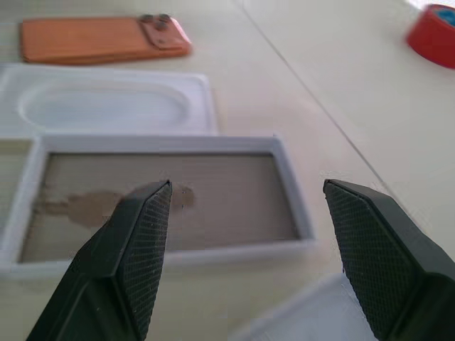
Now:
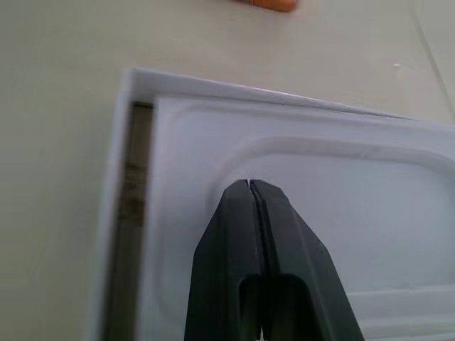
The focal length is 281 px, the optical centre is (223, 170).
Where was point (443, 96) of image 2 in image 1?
[296, 71]
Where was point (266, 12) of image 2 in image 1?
[177, 61]
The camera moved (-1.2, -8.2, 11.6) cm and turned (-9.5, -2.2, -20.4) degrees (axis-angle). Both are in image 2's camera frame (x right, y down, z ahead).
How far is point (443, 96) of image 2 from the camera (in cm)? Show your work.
Match in image 1: (296, 71)
Lens distortion: small
Without the rotation = (296, 71) rotated by (9.5, 2.2, 20.4) degrees = (354, 52)
Disparity in x = 354 - 443 = -89 px
Pixels from centre = 354 - 223 = 131 px
Depth = (focal length * move right - pixels from centre * move ahead) / disparity = (281 * (-1.2) - 131 * 11.6) / (-89) = (-337.2 - 1519.6) / (-89) = -1856.8 / (-89) = 20.9 cm
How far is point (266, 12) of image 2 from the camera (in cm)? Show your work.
Match in image 1: (177, 61)
Lens distortion: small
Without the rotation = (177, 61) rotated by (9.5, 2.2, 20.4) degrees = (237, -4)
Disparity in x = 237 - 266 = -29 px
Pixels from centre = 237 - 223 = 14 px
Depth = (focal length * move right - pixels from centre * move ahead) / disparity = (281 * (-1.2) - 14 * 11.6) / (-29) = (-337.2 - 162.4) / (-29) = -499.6 / (-29) = 17.2 cm
